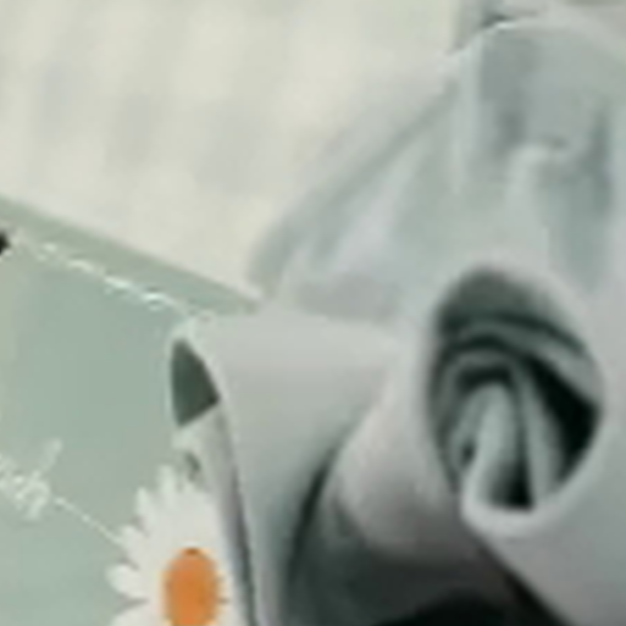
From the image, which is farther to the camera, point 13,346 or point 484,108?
point 13,346

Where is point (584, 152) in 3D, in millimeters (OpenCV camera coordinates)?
(92, -54, 438)

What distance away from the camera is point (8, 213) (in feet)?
2.319

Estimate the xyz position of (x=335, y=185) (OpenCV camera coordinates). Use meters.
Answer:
(0.009, -0.052, 0.525)

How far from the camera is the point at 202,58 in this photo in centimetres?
60.6

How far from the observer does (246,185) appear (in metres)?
0.562

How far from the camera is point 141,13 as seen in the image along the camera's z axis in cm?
64.6

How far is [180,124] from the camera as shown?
1.996 ft

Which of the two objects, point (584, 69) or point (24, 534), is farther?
point (24, 534)

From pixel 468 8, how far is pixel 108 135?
225 mm

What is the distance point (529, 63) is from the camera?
0.461 m

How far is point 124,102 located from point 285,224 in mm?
147

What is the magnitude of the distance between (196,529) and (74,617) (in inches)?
3.90

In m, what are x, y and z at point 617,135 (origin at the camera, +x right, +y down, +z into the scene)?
(0.101, -0.058, 0.430)

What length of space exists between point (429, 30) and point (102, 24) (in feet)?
0.746

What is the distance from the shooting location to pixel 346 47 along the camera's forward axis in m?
0.539

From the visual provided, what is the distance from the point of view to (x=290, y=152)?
1.793 ft

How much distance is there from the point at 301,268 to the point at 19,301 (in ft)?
0.720

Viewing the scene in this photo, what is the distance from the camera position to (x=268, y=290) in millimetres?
541

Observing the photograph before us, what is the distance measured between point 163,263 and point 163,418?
0.074 m
